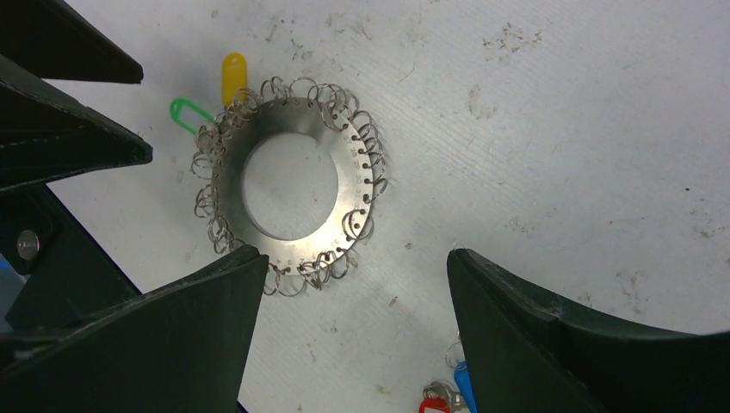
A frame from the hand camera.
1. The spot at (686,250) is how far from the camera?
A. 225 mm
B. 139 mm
A. 225 mm
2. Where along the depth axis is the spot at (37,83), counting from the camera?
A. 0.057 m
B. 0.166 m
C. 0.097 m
B. 0.166 m
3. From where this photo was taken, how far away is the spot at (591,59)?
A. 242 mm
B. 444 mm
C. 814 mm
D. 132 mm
A. 242 mm
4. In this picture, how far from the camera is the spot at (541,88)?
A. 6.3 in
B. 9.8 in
B. 9.8 in
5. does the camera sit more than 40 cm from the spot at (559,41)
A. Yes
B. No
B. No
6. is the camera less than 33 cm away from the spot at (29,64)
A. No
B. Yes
B. Yes
